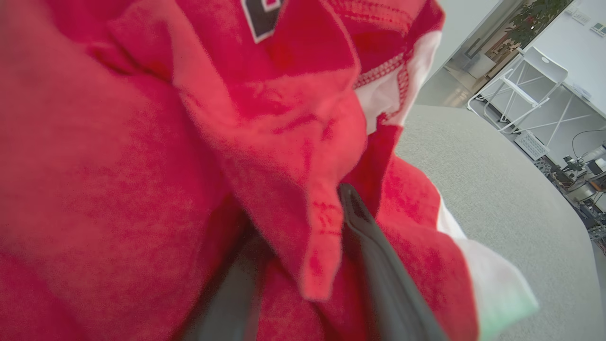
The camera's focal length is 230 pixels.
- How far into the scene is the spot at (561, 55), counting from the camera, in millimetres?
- It's about 1976 mm away.
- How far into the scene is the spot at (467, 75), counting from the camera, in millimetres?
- It's about 3625 mm away.
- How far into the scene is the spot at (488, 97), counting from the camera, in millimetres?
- It's about 2611 mm away.
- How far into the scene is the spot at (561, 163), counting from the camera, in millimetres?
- It's about 2155 mm away.
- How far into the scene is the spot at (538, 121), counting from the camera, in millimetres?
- It's about 2281 mm away.
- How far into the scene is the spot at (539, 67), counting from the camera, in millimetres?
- It's about 1932 mm away.
